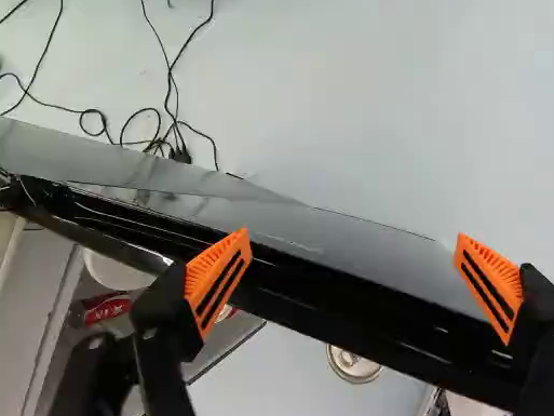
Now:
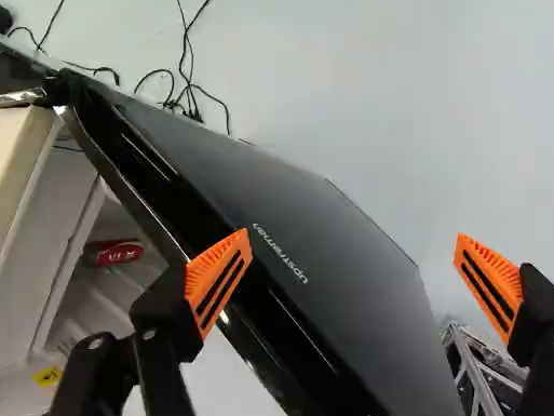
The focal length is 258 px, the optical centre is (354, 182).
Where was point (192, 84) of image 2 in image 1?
[179, 121]
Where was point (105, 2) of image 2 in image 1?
[89, 45]
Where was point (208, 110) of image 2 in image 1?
[196, 146]
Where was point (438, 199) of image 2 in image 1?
[430, 220]
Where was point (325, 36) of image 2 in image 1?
[306, 65]
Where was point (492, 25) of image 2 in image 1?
[469, 44]
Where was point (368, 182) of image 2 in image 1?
[359, 207]
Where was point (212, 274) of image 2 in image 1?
on the gripper
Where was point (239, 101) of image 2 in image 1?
[225, 133]
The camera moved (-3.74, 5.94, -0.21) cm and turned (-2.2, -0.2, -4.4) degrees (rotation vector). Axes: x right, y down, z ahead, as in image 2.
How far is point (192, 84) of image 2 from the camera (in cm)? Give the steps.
Match in image 1: (179, 121)
Lens distortion: small
Corrected for the turn = (179, 121) rotated by (2.2, 0.2, 4.4) degrees = (184, 97)
Parallax in y = 97 - 84 = 13 px
Pixels from centre = 97 - 182 = -85 px
Depth = (focal length · move down - pixels from centre · move ahead) / parallax = (258 · 5.94 - (-85) · (-0.21)) / 13 = (1532.52 - 17.85) / 13 = 1514.67 / 13 = 116.5 cm
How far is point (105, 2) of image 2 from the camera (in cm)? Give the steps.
Match in image 1: (89, 45)
Lens distortion: too large to triangulate
Estimated depth ≈ 130.9 cm
